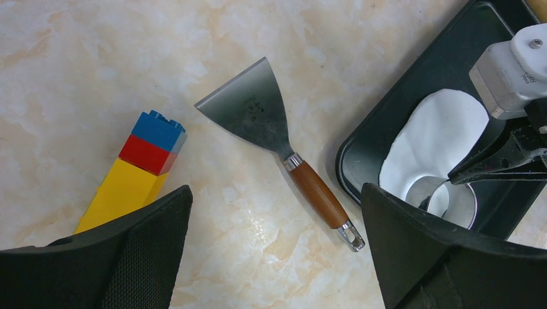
Would a small leftward step of the gripper, as seen by the wrist camera, shrink its side-to-side gap to the white dough? Answer: No
Suppose wrapping paper unrolled sideways across the frame reached the wooden handle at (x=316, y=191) first and the white dough second. Which edge, right or left, did it start at? Answer: Left
Reading the photo row by row from the top, which of the wooden handle or the white dough would you reach first? Answer: The white dough
